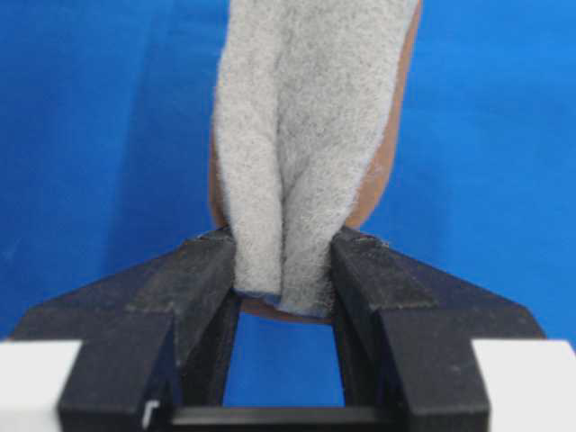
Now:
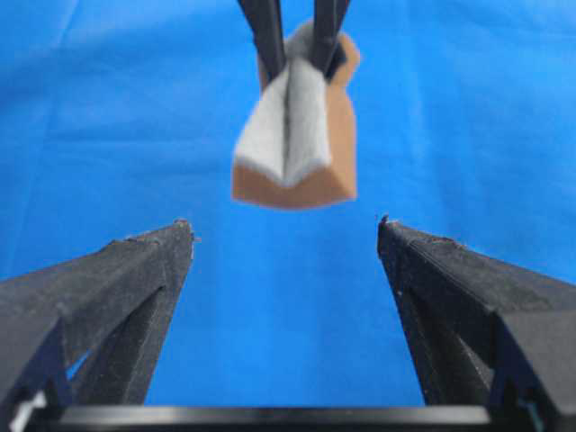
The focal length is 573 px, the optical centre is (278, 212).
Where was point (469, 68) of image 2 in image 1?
out of view
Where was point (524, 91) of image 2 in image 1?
out of view
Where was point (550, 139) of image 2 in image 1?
out of view
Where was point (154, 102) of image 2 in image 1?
out of view
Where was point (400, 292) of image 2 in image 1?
on the gripper
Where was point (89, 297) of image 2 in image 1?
on the gripper
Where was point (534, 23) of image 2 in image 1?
out of view
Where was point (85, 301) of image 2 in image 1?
on the gripper
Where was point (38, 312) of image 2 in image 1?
on the gripper
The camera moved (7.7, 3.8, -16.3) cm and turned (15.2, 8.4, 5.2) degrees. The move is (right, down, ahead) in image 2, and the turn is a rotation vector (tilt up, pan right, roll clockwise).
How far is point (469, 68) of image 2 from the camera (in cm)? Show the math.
In image 1: out of view, so can't triangulate
Depth by eye ≈ 41.6 cm
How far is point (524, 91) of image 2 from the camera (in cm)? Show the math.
In image 1: out of view, so can't triangulate
Depth by eye ≈ 40.2 cm
